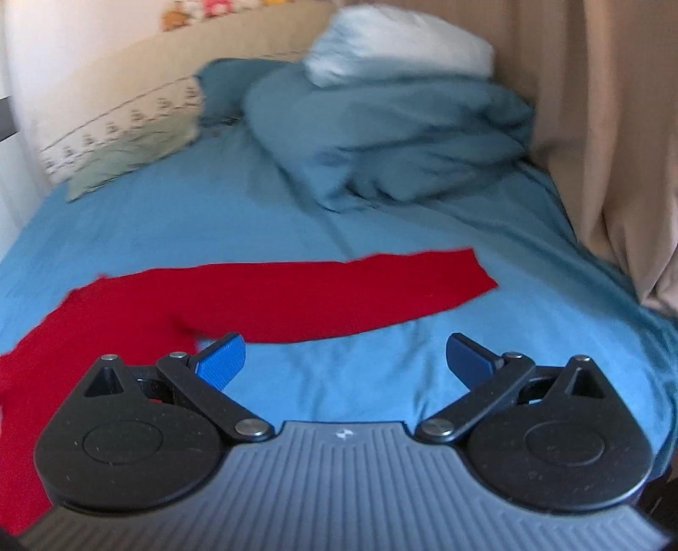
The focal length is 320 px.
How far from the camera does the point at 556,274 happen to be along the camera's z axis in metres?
0.339

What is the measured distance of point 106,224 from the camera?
67.2cm

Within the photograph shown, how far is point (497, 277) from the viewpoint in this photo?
13.87 inches

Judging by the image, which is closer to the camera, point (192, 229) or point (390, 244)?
point (390, 244)

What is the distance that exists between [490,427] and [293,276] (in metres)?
0.355

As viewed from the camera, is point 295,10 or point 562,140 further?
point 295,10

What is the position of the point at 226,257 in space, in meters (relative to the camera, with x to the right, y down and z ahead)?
(-0.179, -0.014, 0.459)

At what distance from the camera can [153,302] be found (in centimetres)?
39.0

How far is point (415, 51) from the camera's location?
42.3 centimetres

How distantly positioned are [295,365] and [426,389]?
0.129 m

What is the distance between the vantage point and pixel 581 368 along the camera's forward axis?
0.225 feet

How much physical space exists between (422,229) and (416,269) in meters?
0.086

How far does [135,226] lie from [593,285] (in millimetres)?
879

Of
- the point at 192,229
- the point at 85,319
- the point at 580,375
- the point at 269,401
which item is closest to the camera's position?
the point at 580,375

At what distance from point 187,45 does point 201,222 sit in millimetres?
1207

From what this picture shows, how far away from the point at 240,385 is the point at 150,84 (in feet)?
5.007

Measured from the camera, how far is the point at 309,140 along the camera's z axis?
500 mm

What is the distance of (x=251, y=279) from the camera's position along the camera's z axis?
0.402 meters

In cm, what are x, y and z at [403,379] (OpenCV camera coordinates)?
(5.5, 10.4, 27.3)

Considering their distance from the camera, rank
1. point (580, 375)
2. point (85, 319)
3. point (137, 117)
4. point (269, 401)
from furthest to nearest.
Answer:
point (137, 117) > point (85, 319) > point (269, 401) > point (580, 375)

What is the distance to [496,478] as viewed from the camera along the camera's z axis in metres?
0.039

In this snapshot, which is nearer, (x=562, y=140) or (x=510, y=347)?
(x=510, y=347)

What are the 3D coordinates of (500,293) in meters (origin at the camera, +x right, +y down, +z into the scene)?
(0.181, 0.031, 0.333)
